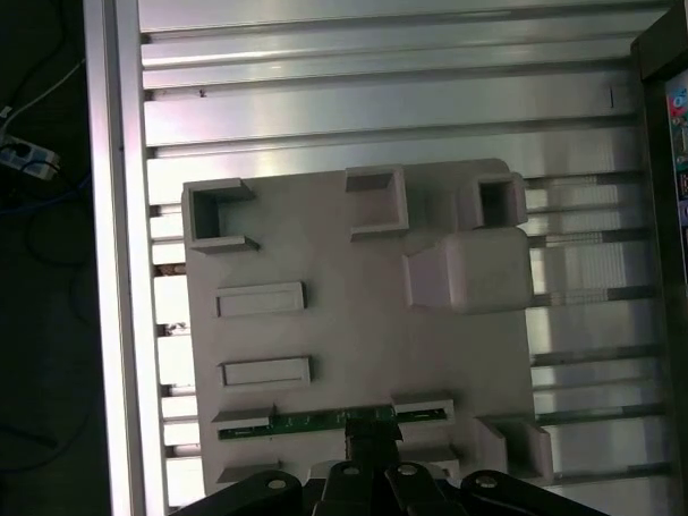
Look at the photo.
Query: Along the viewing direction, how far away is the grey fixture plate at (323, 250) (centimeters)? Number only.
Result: 29.2
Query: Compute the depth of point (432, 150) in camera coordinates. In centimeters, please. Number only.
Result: 30.5
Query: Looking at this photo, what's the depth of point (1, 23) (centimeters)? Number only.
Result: 114.8
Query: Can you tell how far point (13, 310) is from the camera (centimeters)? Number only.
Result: 110.6
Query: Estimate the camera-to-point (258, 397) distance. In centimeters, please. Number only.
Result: 28.5
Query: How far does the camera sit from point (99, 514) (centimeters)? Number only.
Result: 108.4
